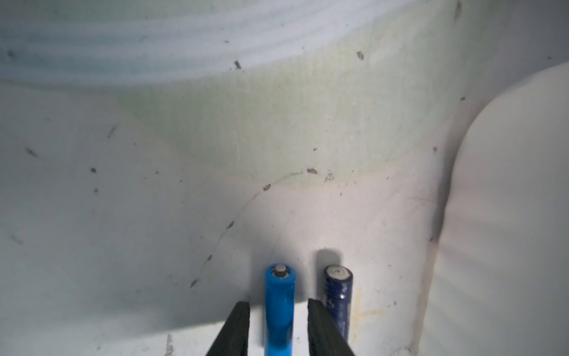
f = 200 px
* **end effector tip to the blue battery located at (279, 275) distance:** 0.7 in.
